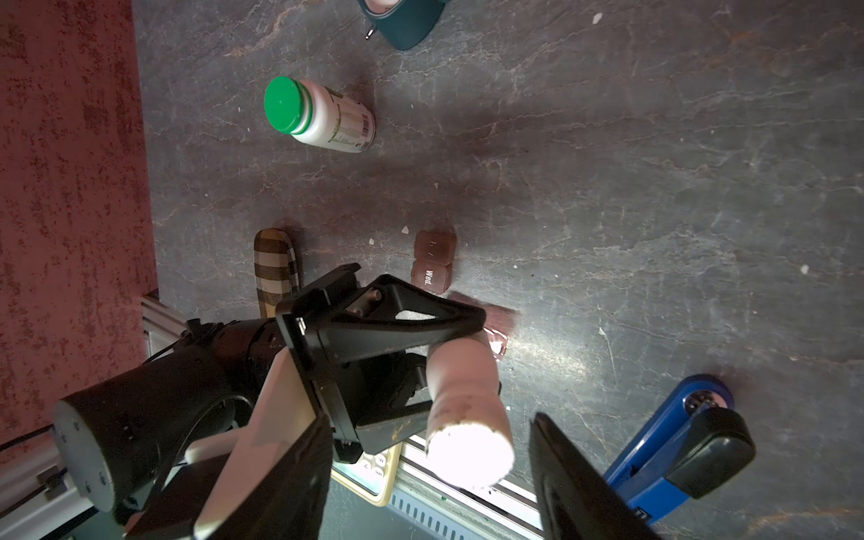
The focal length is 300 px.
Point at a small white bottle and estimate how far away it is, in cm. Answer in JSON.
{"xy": [307, 111], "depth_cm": 25.2}
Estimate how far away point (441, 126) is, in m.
0.31
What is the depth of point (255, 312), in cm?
47.6
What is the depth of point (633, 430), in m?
0.29
